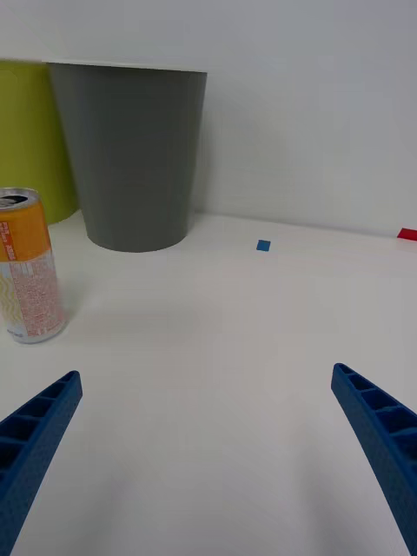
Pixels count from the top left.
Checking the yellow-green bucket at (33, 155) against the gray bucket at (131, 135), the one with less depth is the gray bucket.
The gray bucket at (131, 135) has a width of 16 centimeters.
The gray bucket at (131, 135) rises 22 centimeters from the table.
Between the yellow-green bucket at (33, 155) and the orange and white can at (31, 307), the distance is 29 centimeters.
